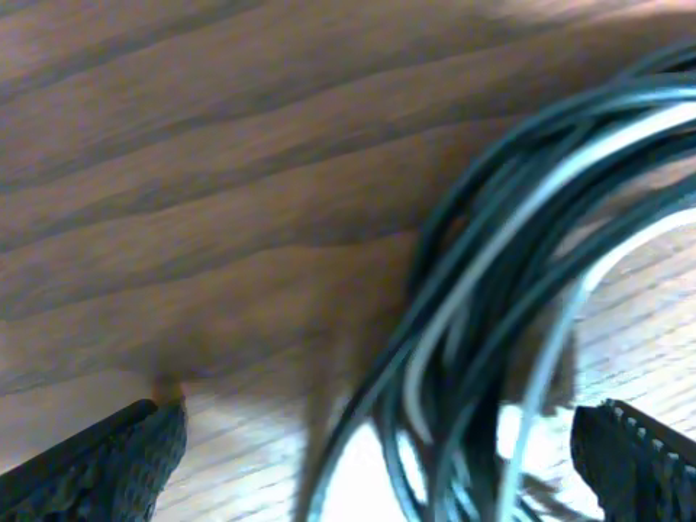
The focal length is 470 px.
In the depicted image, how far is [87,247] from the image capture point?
9.1 centimetres

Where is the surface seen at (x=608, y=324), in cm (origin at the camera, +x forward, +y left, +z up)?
(9.8, -5.6, -1.4)

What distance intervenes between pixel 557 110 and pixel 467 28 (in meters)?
0.023

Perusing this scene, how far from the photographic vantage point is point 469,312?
8.8cm

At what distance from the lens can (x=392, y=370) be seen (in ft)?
0.310

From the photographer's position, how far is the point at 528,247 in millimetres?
85

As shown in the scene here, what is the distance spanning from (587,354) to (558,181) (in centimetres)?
4.3

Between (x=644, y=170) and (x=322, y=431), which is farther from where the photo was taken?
(x=322, y=431)

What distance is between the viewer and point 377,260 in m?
0.093

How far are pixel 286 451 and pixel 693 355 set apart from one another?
0.093 metres

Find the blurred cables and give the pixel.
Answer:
[522, 247]

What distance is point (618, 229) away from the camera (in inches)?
3.19

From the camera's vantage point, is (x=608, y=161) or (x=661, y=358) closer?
(x=608, y=161)

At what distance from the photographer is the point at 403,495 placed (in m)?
0.102

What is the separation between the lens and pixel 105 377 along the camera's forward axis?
9.7cm

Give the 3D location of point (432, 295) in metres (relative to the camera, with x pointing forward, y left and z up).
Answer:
(0.088, -0.016, -0.006)

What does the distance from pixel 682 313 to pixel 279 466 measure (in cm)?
9.4

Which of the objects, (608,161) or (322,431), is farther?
(322,431)
